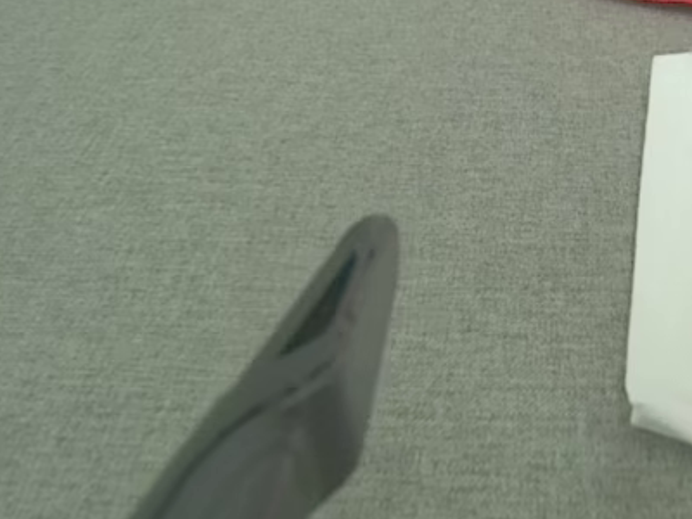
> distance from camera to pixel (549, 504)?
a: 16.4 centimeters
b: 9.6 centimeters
a
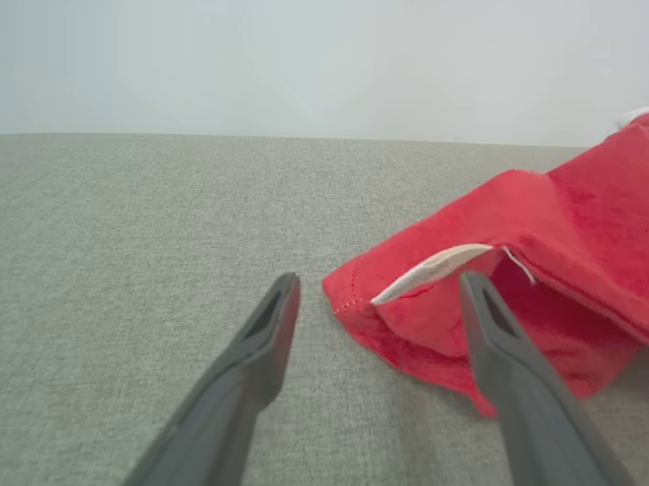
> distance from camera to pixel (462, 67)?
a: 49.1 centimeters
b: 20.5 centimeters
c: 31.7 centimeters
a
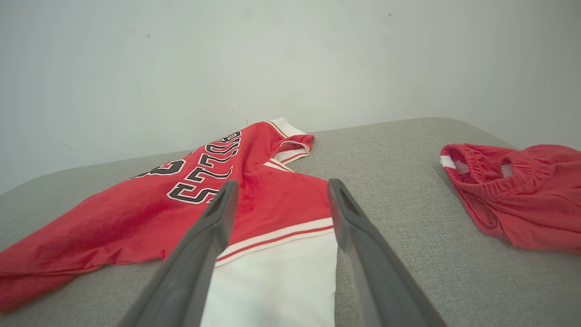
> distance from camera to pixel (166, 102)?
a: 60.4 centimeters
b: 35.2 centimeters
a
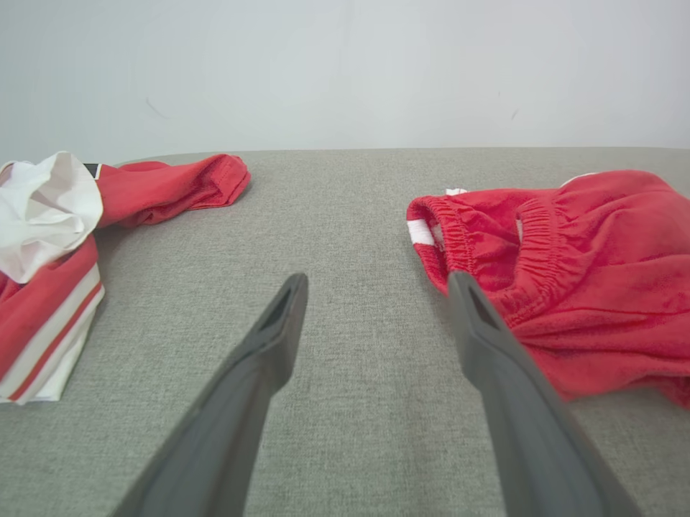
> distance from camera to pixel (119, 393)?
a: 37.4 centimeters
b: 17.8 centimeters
b
